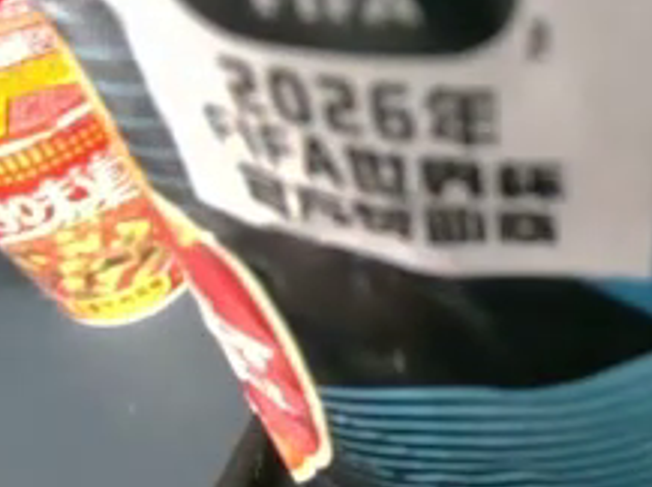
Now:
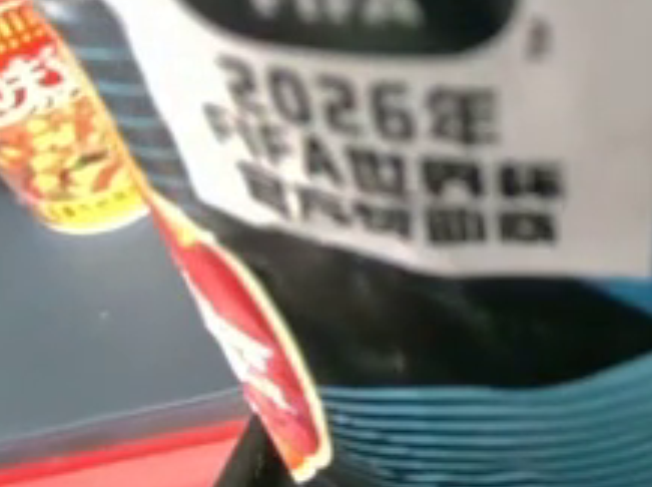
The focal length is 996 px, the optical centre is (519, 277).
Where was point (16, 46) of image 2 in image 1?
[46, 169]
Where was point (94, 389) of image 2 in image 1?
[126, 483]
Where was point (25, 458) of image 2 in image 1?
out of view
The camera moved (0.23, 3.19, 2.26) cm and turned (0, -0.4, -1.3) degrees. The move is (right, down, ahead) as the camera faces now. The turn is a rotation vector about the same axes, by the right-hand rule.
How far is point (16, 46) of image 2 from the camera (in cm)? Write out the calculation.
Match in image 1: (46, 169)
Lens distortion: small
With the camera's turn undone = (46, 169) rotated by (0, 0.4, 1.3) degrees = (57, 159)
Disparity in y = 159 - 46 = 113 px
Pixels from centre = 159 - 277 = -118 px
Depth = (focal length × move down - pixels from centre × move ahead) / disparity = (996 × 3.19 - (-118) × 2.26) / 113 = (3177.24 - (-266.68)) / 113 = 3443.92 / 113 = 30.5 cm
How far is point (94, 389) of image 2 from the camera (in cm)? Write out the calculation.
Match in image 1: (126, 483)
Lens distortion: small
With the camera's turn undone = (126, 483) rotated by (0, 0.4, 1.3) degrees = (129, 474)
Disparity in y = 474 - 389 = 85 px
Pixels from centre = 474 - 277 = 197 px
Depth = (focal length × move down - pixels from centre × move ahead) / disparity = (996 × 3.19 - 197 × 2.26) / 85 = (3177.24 - 445.22) / 85 = 2732.02 / 85 = 32.1 cm
